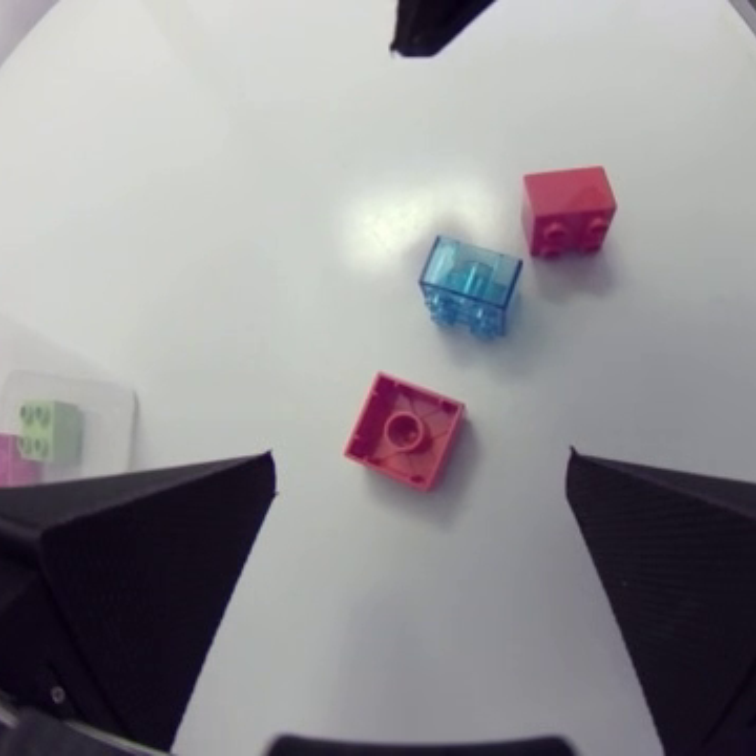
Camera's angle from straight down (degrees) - 18°
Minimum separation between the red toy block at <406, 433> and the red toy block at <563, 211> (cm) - 6.4 cm
